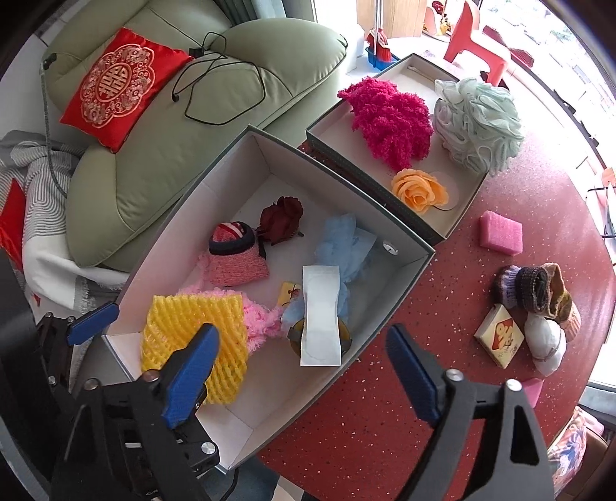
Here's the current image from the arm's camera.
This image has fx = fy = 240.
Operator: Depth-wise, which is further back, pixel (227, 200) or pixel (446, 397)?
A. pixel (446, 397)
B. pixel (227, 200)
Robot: B
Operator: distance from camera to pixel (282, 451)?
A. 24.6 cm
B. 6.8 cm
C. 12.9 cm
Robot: A
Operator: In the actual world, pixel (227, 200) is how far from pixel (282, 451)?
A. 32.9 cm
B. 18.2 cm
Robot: A
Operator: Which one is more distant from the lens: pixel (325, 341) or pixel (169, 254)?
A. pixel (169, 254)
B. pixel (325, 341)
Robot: A
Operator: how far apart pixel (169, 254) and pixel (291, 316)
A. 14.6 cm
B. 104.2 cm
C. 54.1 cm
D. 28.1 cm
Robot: A
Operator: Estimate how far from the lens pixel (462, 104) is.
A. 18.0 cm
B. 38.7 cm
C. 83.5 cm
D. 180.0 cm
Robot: A
